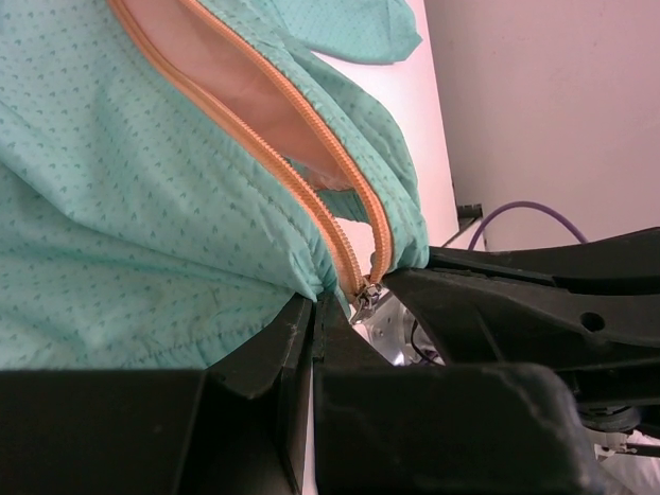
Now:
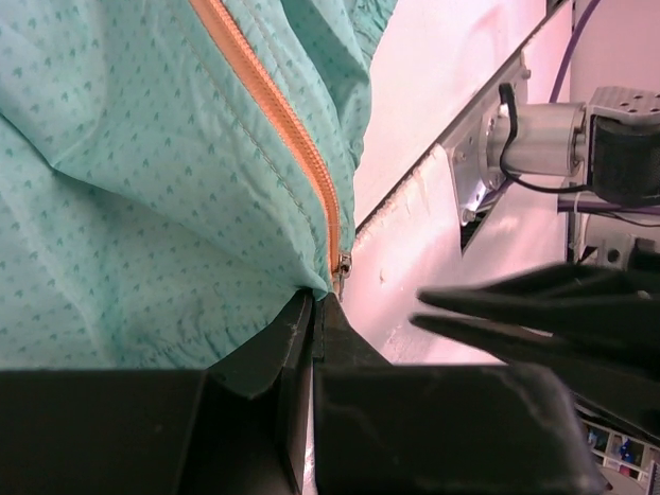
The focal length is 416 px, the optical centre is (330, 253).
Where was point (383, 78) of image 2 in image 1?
hidden
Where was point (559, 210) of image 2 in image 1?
hidden
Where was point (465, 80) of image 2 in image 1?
hidden
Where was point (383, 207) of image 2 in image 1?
hidden
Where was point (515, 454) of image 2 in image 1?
on the gripper
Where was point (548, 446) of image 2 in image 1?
on the gripper
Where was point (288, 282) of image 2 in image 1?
moved
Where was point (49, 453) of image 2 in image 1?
on the gripper
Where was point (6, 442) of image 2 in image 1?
on the gripper
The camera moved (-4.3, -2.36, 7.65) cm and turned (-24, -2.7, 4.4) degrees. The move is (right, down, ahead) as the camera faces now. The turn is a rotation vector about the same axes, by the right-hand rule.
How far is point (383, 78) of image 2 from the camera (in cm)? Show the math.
In image 1: hidden, so can't triangulate
Depth ≈ 26.4 cm
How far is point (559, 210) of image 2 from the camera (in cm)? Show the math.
In image 1: hidden, so can't triangulate
Depth ≈ 71.9 cm
